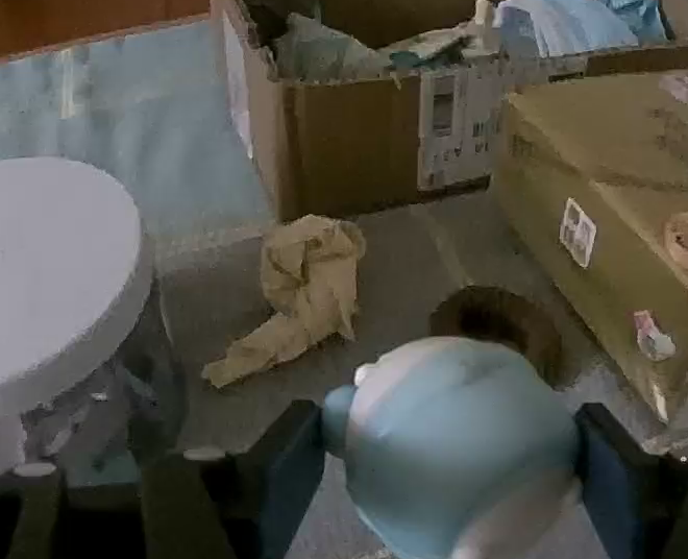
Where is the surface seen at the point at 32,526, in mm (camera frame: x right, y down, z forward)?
(-37, 29, 83)

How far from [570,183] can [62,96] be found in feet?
0.938

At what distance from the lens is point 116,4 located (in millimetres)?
629

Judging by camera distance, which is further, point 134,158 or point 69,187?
point 134,158

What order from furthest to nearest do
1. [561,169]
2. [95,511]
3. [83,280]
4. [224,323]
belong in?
[224,323], [561,169], [83,280], [95,511]

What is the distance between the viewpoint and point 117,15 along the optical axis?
616 mm

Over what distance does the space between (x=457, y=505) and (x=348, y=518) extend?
0.114m

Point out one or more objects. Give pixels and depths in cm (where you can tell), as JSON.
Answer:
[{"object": "dark hair tie", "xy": [495, 317]}, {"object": "mask", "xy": [557, 23], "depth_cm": 33.7}, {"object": "crumpled beige cloth", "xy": [297, 294], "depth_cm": 26.6}, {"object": "light blue soft toy", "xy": [452, 453], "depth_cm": 11.8}, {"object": "closed yellowish box", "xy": [687, 233], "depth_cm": 22.0}]

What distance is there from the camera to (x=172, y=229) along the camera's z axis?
1.055 ft

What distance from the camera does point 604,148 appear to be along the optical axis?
254 mm

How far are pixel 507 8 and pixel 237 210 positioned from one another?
16.3 centimetres

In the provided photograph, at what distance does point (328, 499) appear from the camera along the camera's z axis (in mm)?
230

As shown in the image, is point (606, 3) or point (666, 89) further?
point (606, 3)

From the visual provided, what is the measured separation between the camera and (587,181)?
0.247m

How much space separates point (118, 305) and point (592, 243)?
0.154 m

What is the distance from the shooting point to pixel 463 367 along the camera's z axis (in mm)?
127

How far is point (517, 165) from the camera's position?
0.959 feet

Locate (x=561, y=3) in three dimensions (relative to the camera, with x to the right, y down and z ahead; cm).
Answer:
(10.4, -13.4, 35.1)
